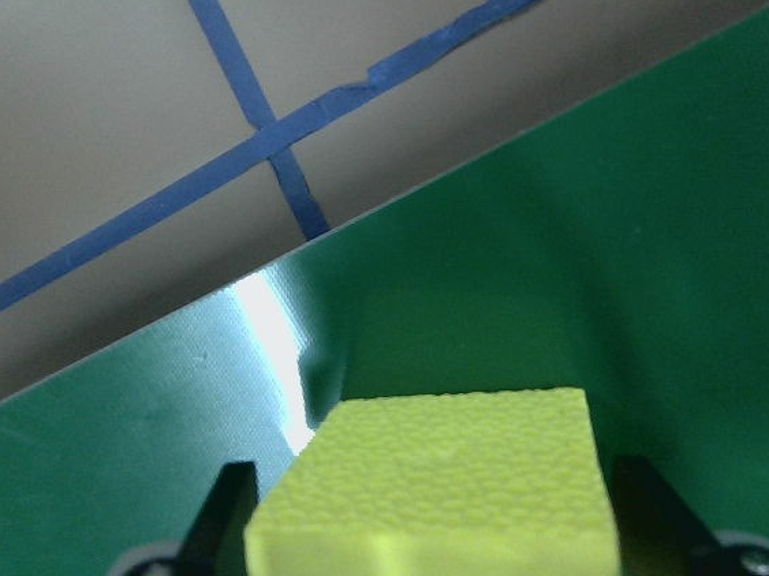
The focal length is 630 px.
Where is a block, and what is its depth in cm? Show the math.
Location: (444, 481)
Edge pixels: (282, 481), (604, 481)
Apparent span = 604 - 282 = 322 px
Physical span ≈ 6.1 cm
Depth = focal length × physical span / apparent span = 630 × 6.1 / 322 = 11.9 cm
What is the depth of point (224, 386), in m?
0.169
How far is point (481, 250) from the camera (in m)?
0.149
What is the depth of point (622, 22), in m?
0.198
